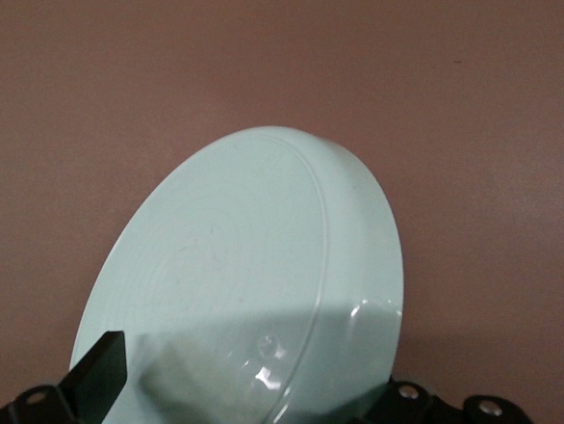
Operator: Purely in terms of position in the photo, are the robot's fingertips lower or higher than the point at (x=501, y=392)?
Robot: higher
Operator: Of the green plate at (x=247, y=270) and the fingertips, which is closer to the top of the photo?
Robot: the green plate at (x=247, y=270)
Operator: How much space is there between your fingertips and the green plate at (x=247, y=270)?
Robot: 46 millimetres
